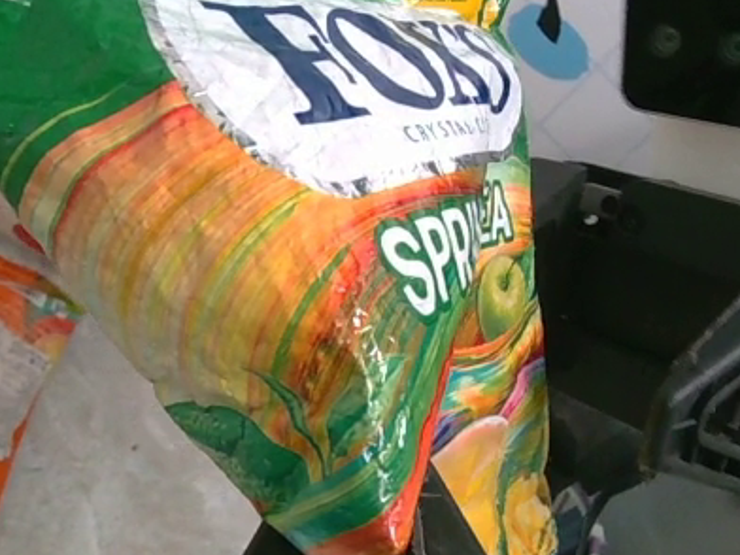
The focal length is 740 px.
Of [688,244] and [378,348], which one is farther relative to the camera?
[688,244]

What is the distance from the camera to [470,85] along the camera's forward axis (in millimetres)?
107

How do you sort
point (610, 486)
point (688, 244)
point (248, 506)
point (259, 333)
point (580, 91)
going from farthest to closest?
point (580, 91) > point (610, 486) > point (248, 506) > point (688, 244) > point (259, 333)

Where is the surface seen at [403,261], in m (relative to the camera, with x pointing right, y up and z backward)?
(0.004, 0.002, -0.080)

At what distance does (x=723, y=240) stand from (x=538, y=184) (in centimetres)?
4.9

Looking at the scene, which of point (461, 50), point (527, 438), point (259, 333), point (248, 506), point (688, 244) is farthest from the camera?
point (248, 506)

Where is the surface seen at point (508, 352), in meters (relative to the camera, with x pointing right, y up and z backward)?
(0.023, -0.012, -0.124)

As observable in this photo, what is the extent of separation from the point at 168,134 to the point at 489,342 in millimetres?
66

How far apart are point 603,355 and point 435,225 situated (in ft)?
0.463

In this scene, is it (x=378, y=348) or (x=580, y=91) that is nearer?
(x=378, y=348)

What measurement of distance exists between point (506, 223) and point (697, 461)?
0.063 m

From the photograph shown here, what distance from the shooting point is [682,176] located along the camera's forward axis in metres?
0.207

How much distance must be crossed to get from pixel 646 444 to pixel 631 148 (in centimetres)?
62.3

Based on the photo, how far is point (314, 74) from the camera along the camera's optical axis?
0.275 ft

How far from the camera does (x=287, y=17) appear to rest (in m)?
0.087

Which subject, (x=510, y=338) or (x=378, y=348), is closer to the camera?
(x=378, y=348)

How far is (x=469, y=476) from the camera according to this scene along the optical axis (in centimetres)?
11.3

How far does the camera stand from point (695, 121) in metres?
0.199

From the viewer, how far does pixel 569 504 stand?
21.14 inches

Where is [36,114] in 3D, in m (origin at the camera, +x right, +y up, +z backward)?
(-0.032, 0.016, -0.069)

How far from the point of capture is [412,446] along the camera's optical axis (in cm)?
7.6

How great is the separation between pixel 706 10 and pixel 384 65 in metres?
0.127

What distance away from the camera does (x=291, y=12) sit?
8.8cm
